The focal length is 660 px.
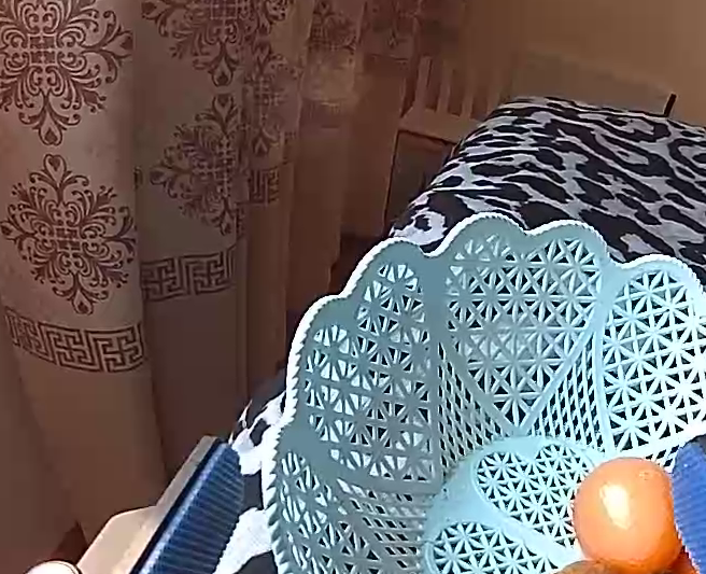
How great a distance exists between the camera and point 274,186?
0.88 metres

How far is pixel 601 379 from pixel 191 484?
18.4 cm

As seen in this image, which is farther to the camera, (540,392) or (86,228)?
(86,228)

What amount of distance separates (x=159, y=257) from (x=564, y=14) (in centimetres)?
130.8

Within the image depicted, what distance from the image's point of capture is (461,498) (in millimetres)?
207

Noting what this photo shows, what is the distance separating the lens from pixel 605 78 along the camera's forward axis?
1.55m

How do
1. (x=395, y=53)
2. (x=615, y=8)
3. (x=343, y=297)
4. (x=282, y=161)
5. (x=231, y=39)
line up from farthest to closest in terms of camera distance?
(x=615, y=8), (x=395, y=53), (x=282, y=161), (x=231, y=39), (x=343, y=297)

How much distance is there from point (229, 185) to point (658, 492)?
0.55m

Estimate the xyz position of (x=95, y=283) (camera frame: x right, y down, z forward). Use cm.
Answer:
(-22.7, -0.2, 55.1)

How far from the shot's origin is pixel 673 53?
4.745ft

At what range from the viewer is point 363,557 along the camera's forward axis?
170 mm

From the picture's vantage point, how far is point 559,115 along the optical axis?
0.49 metres

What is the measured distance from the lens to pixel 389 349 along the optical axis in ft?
0.68

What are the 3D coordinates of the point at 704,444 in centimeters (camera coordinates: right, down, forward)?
(5.9, 2.7, 9.9)

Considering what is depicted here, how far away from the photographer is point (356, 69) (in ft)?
3.51

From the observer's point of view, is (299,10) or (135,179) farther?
(299,10)

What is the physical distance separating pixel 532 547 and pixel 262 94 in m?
0.69

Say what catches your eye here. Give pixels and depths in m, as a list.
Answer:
- light blue lattice basket [373, 386]: 0.199 m
